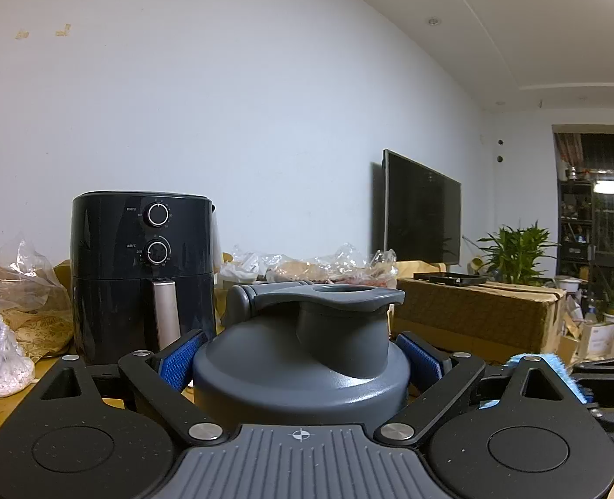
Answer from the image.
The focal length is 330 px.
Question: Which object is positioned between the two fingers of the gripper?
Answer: A grey lidded container

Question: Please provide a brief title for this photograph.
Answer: Robot Gripper in a Cluttered Room

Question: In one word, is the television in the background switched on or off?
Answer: Off

Question: 70 centimetres: is the white wall at (238, 98) farther than that from the camera?
Answer: Yes.

